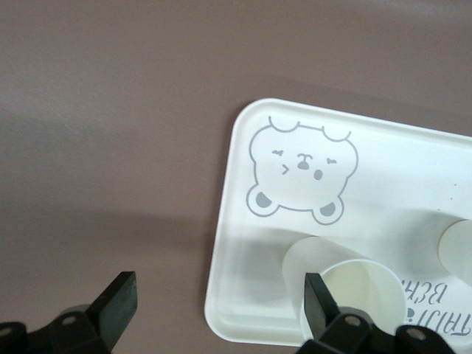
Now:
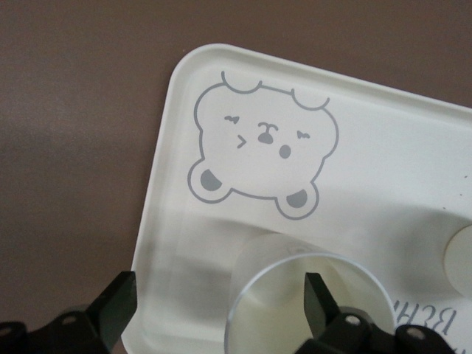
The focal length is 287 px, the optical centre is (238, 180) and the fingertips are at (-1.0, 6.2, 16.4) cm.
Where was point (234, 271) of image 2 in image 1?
[285, 266]
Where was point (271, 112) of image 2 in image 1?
[307, 145]
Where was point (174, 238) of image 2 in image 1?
[238, 244]
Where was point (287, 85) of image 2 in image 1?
[318, 124]
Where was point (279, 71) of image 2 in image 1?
[313, 114]
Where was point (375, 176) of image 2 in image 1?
[386, 189]
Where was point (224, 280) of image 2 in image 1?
[276, 272]
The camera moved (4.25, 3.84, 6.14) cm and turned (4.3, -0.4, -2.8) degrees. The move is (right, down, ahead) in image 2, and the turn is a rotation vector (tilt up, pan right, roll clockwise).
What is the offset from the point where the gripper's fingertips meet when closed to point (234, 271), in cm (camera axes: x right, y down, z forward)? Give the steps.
Match in image 1: (285, 266)
Lens distortion: small
Corrected for the turn = (285, 266) rotated by (-4.3, 0.4, 2.8) degrees = (283, 292)
Shift in x = 283 − 234 = 49 px
Pixels from centre = 283 − 238 = 45 px
Depth = (focal length × move right − pixels from centre × move ahead) ÷ shift = (287 × 4.25 − 45 × 6.14) ÷ 49 = (1219.75 − 276.3) ÷ 49 = 943.45 ÷ 49 = 19.3 cm
Right of the camera = (x − centre x) × depth ÷ focal length = (234 − 238) × 19.3 ÷ 287 = -0.3 cm
Down from the camera = (y − centre y) × depth ÷ focal length = (271 − 180) × 19.3 ÷ 287 = 6.1 cm
Offset = (right, down, depth) − fingertips = (-0.3, 6.1, 19.3) − (-1.0, 6.2, 16.4) = (0.7, -0.1, 2.9) cm
If I closed now, would that point be between the fingertips? no
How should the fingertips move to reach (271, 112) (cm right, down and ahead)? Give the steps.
Match in image 1: (307, 145)
Lens distortion: small
Corrected for the turn = (307, 145) rotated by (-4.3, 0.4, 2.8) degrees = (310, 170)
Shift in y = 170 − 112 = 58 px
Pixels from centre = 170 − 180 = -10 px
Depth = (focal length × move down − pixels from centre × move ahead) ÷ shift = (287 × 3.84 − (-10) × 6.14) ÷ 58 = (1102.08 − (-61.4)) ÷ 58 = 1163.48 ÷ 58 = 20.1 cm
Right of the camera = (x − centre x) × depth ÷ focal length = (271 − 238) × 20.1 ÷ 287 = 2.3 cm
Down from the camera = (y − centre y) × depth ÷ focal length = (112 − 180) × 20.1 ÷ 287 = -4.8 cm
Offset = (right, down, depth) − fingertips = (2.3, -4.8, 20.1) − (-1.0, 6.2, 16.4) = (3.3, -11.0, 3.7) cm
If I closed now, would that point be between the fingertips? no
